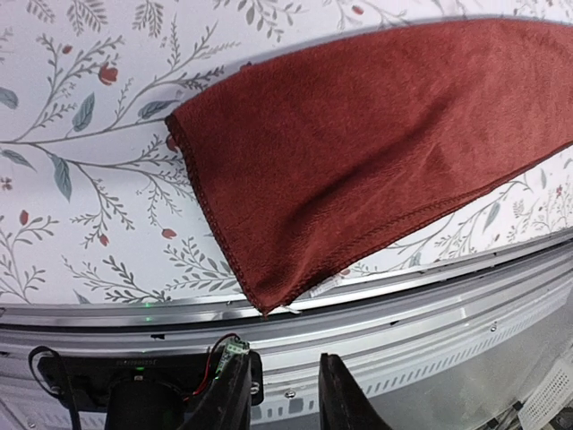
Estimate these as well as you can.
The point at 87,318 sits 18.9 centimeters from the camera.
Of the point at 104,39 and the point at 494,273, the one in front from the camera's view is the point at 104,39.
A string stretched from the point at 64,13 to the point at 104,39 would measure 3.4 centimeters.
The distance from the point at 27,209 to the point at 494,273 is 43.1 centimeters.
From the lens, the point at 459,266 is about 25.8 centimeters away.
